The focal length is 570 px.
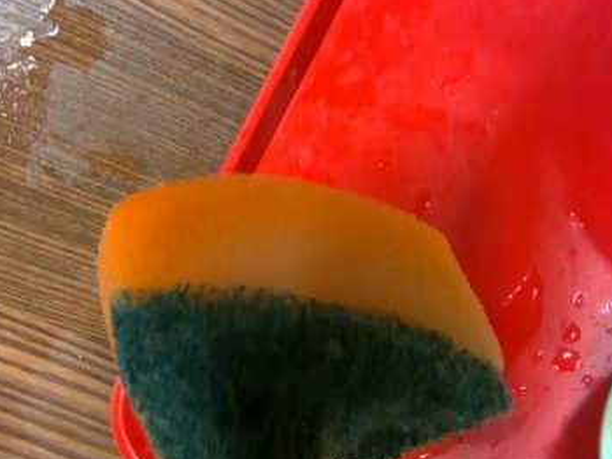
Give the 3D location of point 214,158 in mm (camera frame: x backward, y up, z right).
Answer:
(-207, 26, -34)

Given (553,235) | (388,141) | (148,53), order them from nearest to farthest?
(148,53)
(388,141)
(553,235)

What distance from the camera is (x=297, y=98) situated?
0.678 ft

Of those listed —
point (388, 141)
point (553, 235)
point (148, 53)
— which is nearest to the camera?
point (148, 53)

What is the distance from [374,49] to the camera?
0.208 metres

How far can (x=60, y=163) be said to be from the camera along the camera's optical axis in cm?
19.5

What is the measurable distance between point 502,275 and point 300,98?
110 mm

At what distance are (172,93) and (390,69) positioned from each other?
7.8cm

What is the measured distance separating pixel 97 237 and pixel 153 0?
8.5 centimetres

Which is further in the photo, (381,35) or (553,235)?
(553,235)

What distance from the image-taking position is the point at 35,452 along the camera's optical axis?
22.3cm

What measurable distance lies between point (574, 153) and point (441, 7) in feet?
0.261

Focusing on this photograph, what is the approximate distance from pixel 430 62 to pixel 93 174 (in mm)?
128

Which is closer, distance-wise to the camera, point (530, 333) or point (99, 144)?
point (99, 144)

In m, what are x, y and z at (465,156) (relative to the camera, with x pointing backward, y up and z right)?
(-0.226, 0.028, 0.060)

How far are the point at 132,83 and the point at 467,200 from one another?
13.4cm

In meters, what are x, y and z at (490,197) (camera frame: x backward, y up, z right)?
(-0.232, 0.012, 0.071)

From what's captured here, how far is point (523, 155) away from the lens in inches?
9.09

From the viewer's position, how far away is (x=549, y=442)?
26.8cm

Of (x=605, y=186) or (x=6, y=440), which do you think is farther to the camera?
(x=605, y=186)

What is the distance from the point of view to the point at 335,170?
216 millimetres

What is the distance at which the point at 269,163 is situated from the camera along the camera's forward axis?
210 millimetres

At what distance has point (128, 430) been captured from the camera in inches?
8.65
